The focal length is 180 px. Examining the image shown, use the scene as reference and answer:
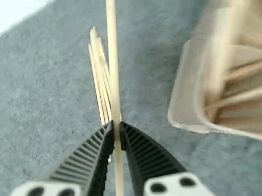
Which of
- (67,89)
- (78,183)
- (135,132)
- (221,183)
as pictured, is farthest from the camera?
(67,89)

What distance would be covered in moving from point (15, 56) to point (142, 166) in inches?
13.19

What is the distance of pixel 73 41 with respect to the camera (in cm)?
32.2

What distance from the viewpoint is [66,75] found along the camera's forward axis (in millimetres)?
314

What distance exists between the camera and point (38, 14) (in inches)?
13.32

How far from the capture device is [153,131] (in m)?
0.288

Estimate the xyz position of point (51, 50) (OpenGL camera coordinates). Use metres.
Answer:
(-0.138, 0.083, -0.324)

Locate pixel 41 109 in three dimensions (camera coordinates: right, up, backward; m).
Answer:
(-0.147, -0.018, -0.308)

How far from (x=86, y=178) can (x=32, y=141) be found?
264 mm

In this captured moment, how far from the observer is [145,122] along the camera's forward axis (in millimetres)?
291

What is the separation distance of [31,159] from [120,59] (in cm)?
21.6

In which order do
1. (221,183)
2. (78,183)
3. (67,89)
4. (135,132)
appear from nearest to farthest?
(78,183)
(135,132)
(221,183)
(67,89)

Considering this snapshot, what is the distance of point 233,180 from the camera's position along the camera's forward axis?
0.879 ft

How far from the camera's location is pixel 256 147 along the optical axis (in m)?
0.272

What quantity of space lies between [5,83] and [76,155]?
0.984ft

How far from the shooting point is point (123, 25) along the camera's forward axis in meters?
0.319

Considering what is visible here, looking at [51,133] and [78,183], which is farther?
[51,133]

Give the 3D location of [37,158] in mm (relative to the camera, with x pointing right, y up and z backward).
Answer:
(-148, -97, -296)

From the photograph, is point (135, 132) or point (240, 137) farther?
point (240, 137)

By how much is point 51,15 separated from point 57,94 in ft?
0.481

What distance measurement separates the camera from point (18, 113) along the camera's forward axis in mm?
311

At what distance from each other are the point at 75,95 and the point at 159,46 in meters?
0.161

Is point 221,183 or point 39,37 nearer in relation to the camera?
point 221,183
